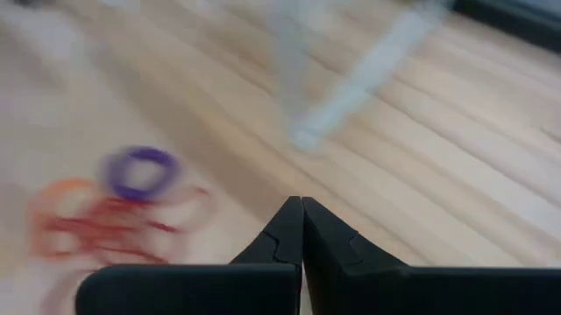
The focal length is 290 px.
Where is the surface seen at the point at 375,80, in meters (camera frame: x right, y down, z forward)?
(0.085, -0.069, 0.246)

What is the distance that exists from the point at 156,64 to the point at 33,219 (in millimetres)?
168

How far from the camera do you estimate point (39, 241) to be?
0.686 ft

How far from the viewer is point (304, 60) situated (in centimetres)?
26.4

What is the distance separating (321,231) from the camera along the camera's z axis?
0.246 feet

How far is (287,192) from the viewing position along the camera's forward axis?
0.687ft

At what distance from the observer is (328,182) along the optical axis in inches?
8.27

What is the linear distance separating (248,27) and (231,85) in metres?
0.076

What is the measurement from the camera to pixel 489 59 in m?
0.245

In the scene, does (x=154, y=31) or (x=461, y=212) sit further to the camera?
(x=154, y=31)

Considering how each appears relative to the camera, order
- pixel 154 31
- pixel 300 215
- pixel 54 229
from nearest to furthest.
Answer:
pixel 300 215 → pixel 54 229 → pixel 154 31

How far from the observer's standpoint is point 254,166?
221mm

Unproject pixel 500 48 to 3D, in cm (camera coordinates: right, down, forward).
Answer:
(19.8, -9.9, 25.0)

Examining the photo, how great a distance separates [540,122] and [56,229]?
37.7 cm

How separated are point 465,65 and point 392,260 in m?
0.253

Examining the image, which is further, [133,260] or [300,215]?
[133,260]

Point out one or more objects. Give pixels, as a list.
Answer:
- purple band (140, 171)

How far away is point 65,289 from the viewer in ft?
0.632
